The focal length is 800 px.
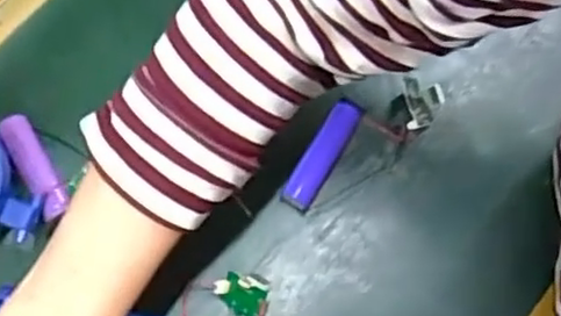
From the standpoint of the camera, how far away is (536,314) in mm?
438

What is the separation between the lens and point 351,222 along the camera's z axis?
1.516 ft

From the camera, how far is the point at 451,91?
1.539 feet

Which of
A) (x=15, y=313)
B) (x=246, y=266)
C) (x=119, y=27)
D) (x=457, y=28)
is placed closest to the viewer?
(x=457, y=28)

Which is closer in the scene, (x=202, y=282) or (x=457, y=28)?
(x=457, y=28)

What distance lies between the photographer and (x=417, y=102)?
47.2 cm

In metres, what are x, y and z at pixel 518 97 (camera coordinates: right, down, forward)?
(0.140, -0.036, 0.469)

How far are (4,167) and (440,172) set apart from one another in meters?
0.25

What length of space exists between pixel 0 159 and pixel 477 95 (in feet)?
0.90

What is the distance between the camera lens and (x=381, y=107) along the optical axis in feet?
1.55

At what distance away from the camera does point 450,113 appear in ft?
1.55

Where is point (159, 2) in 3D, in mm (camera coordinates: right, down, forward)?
(-78, -100, 520)

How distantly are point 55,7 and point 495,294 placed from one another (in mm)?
314

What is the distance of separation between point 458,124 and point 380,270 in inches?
3.86

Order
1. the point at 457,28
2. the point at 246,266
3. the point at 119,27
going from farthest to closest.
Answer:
1. the point at 119,27
2. the point at 246,266
3. the point at 457,28

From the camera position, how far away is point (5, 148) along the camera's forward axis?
1.443ft

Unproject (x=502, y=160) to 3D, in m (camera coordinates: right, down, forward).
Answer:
(0.131, 0.002, 0.470)

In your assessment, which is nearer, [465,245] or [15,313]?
[15,313]

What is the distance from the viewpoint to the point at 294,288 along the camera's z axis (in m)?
0.45

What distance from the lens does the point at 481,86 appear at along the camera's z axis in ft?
1.53

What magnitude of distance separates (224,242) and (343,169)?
8.1cm
